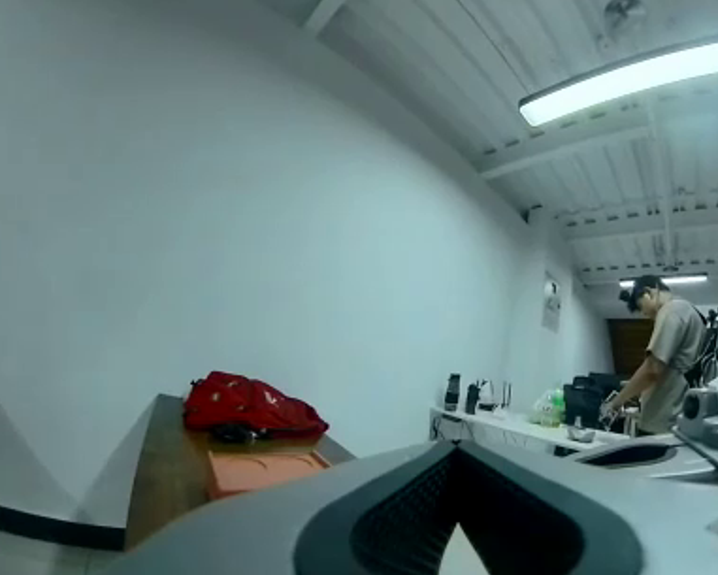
What is the depth value of the spot at pixel <683, 221>? Tell me briefly.
Depth: 1.61 m.
Which is further into the scene, the spot at pixel <413, 242> or the spot at pixel <481, 217>? Tell me briefly.
The spot at pixel <481, 217>, by depth.
What's the depth to the spot at pixel <443, 168>? Tell me briefly.
1.99 m, roughly.
How far back from the lens is the spot at pixel <212, 221>? Tell me briefly.
The spot at pixel <212, 221> sits about 1.19 m away.
Give me the direct distance from the spot at pixel <443, 168> to the spot at pixel <664, 127>. Tell me briefly.
Around 1.57 m, point to point.
